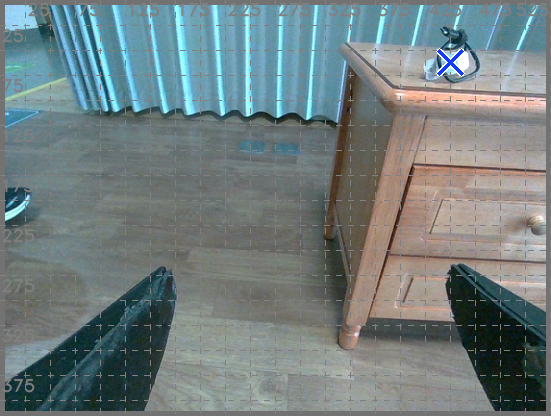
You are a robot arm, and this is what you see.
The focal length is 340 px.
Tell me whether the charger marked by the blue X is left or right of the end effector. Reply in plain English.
For the charger marked by the blue X, it's right.
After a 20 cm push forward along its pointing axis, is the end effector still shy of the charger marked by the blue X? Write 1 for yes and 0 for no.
1
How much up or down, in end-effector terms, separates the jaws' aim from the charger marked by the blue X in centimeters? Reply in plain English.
The charger marked by the blue X is 2.4 cm up.
